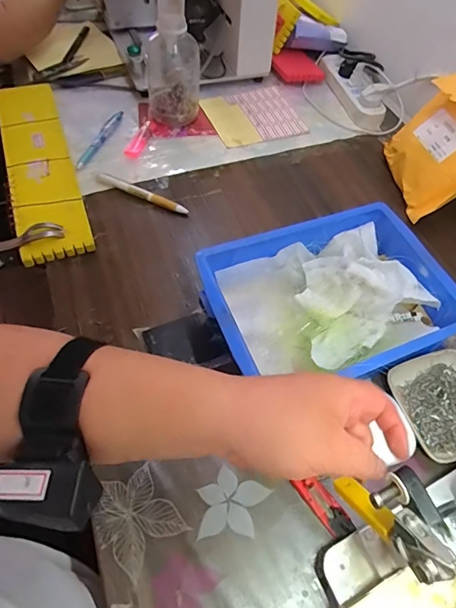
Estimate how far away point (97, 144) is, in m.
0.635
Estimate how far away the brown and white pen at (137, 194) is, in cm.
58.5
